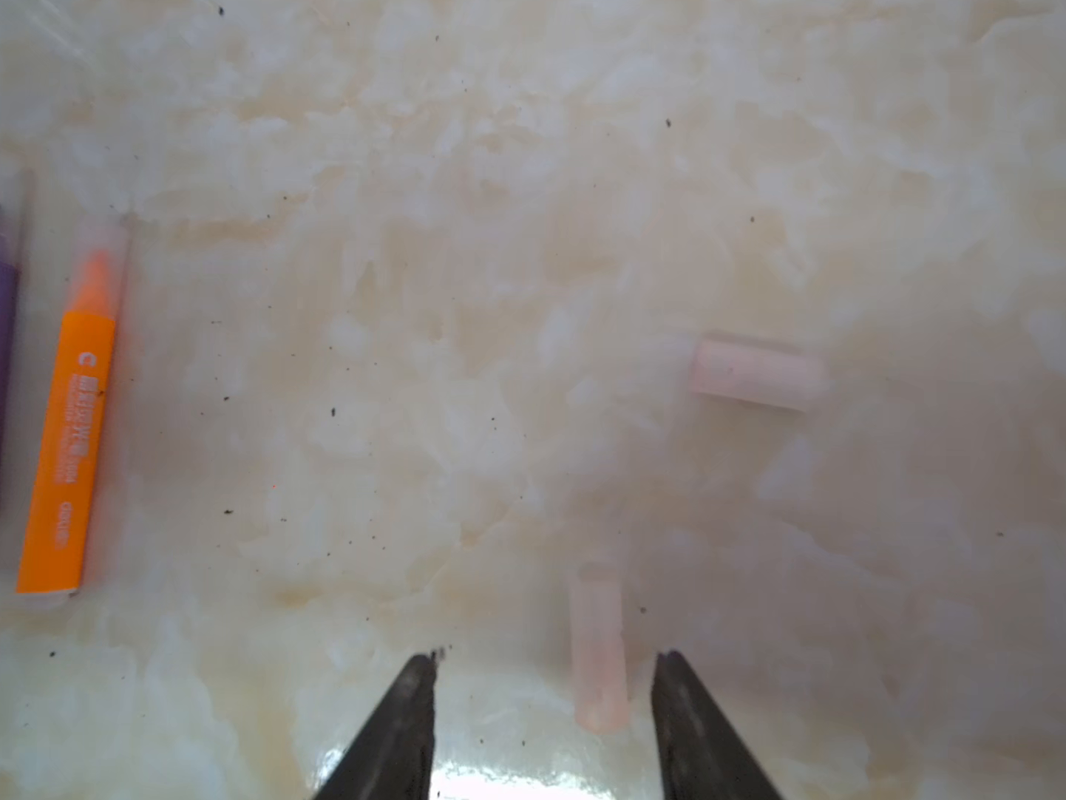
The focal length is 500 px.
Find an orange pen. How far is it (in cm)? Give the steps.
Location: (60, 513)
Endpoints: (47, 592), (109, 221)
Span in the image = sqrt((109 - 47)**2 + (592 - 221)**2) = 376 px
Actual span ~ 13.4 cm
Distance from the camera = focal length * actual span / span in the image = 500 * 13.4 / 376 = 17.8 cm
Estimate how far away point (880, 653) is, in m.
0.140
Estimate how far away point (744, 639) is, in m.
0.145
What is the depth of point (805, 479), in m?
0.150
